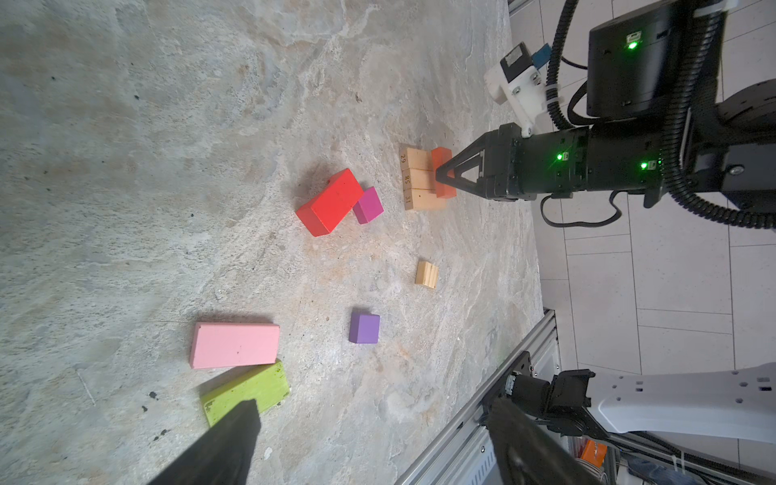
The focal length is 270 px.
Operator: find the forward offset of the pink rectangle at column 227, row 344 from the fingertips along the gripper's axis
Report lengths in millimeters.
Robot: 95 millimeters
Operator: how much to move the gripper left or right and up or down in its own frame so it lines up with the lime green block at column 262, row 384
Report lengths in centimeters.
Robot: 8.8 centimeters left and 9.6 centimeters down
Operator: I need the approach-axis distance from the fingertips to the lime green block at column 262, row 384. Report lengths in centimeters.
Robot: 9.3 centimeters
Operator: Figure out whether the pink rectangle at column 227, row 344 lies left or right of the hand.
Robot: Left
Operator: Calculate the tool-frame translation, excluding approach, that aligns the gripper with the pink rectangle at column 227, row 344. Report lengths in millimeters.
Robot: 108 millimeters left and 57 millimeters down
